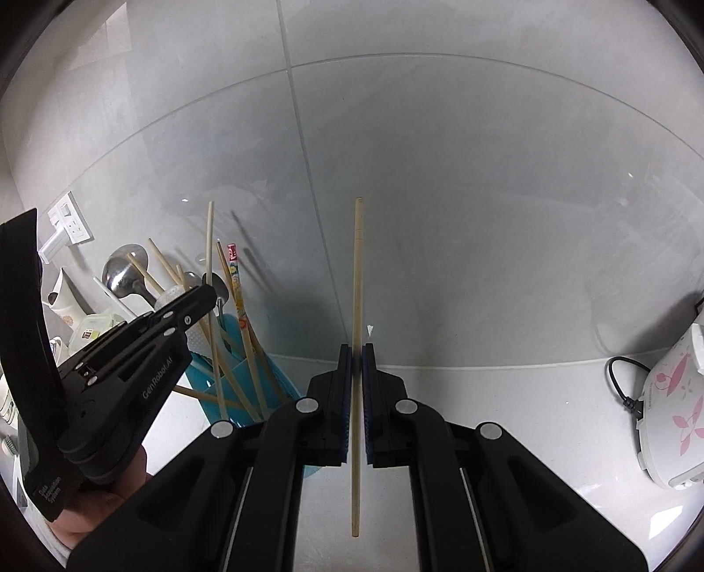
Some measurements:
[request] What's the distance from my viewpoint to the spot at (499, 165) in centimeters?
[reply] 15.0 cm.
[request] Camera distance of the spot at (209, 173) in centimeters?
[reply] 18.3 cm.
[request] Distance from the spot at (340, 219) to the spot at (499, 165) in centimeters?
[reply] 12.3 cm.
